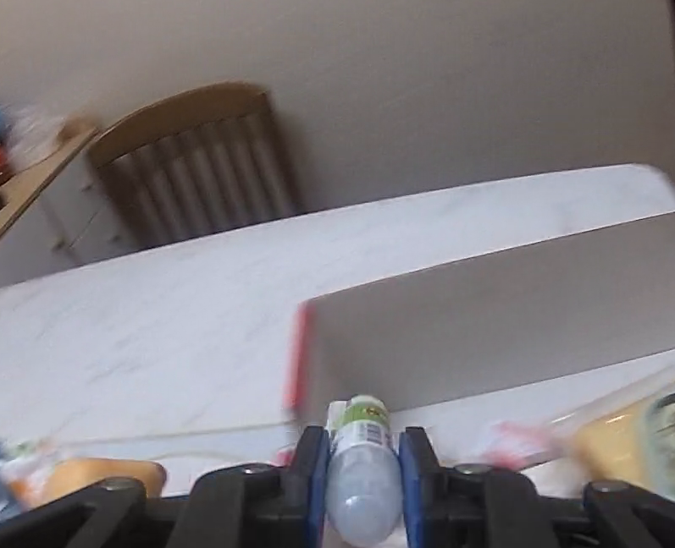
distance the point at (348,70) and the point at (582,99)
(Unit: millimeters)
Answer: 491 millimeters
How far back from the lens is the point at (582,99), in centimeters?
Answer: 121.6 centimeters
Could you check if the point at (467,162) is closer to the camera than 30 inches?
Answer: No
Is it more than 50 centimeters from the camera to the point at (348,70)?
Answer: Yes
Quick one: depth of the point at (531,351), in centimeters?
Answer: 37.9 centimeters
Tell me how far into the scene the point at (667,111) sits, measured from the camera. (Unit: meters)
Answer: 1.203 meters
